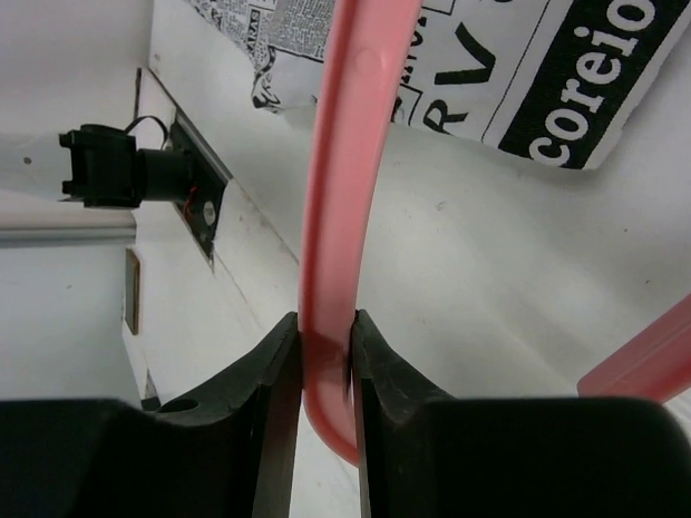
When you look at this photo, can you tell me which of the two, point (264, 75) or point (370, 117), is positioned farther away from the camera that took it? point (264, 75)
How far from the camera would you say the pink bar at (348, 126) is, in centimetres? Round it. 10
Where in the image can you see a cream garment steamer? Cream garment steamer not found.
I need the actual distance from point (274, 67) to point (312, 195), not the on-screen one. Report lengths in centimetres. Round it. 23
